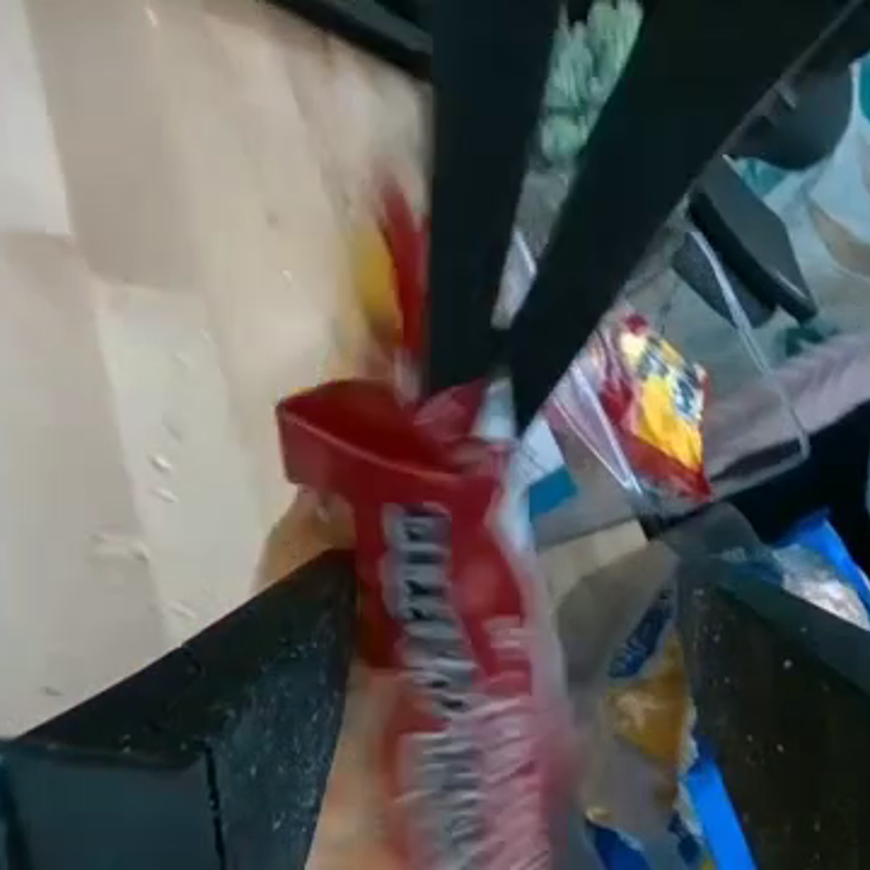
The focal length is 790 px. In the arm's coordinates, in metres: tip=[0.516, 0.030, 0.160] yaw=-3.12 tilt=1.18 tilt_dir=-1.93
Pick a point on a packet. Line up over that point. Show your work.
Packet: at (438, 634)
Where the gripper would land: (72, 806)
Offset right in the picture ≈ -0.011 m (measured parallel to the ground, though from here the point appears right of the landing spot)
Offset up in the picture ≈ -0.011 m (measured parallel to the ground, though from here the point appears above the landing spot)
Picture right, in the arm's axes = (cos(yaw), sin(yaw)) = (cos(-3.12), sin(-3.12)) = (-1.000, -0.022)
Picture up, in the arm's axes = (-sin(yaw), cos(yaw)) = (0.022, -1.000)
Move = offset right · picture right + offset up · picture up = -0.011 · (-1.000, -0.022) + (-0.011) · (0.022, -1.000) = (0.011, 0.011) m
New position = tip + move = (0.516, 0.030) + (0.011, 0.011) = (0.527, 0.041) m
Distance to move = √(0.011² + 0.011²) = 0.016 m
Lined up before the move (within 0.02 m)? 0.016 < 0.02, so yes
